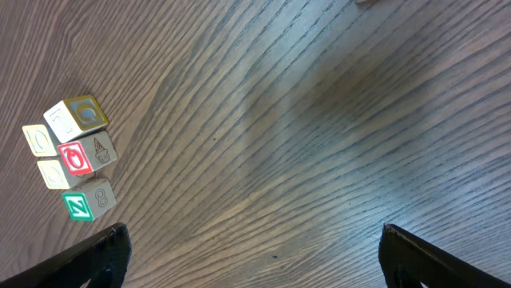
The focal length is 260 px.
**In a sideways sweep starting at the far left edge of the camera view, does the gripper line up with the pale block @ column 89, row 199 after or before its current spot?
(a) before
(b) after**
(a)

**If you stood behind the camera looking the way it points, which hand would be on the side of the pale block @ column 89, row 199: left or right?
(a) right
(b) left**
(b)

